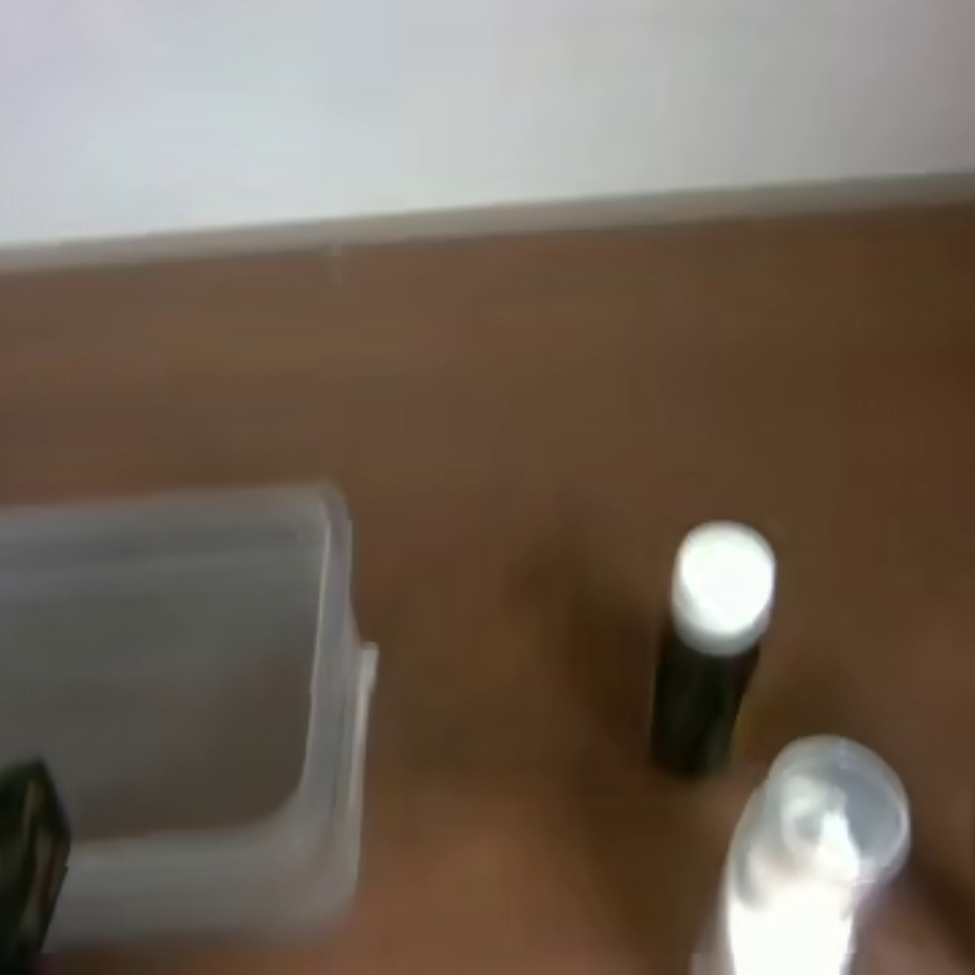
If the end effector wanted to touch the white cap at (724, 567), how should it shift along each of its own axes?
2.8 inches to the right; 2.4 inches down; 6.3 inches forward

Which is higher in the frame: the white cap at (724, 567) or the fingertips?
The white cap at (724, 567)

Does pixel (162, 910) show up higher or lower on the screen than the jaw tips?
Lower

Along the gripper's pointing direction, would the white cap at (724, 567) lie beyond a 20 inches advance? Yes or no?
No

